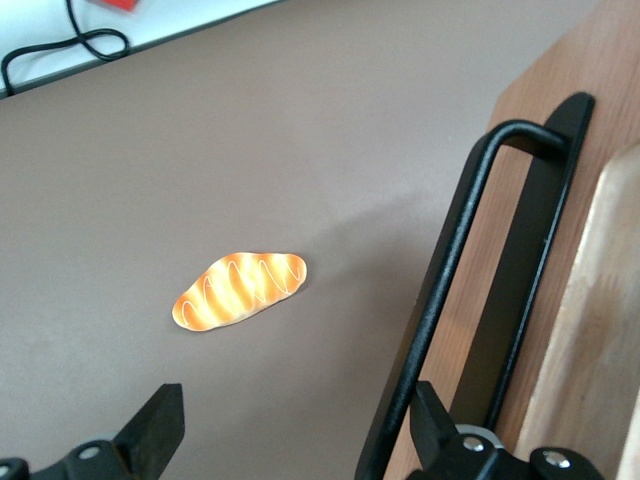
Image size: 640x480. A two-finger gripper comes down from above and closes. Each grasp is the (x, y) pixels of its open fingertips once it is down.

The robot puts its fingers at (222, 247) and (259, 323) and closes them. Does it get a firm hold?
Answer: Yes

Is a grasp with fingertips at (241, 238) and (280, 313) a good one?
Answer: Yes

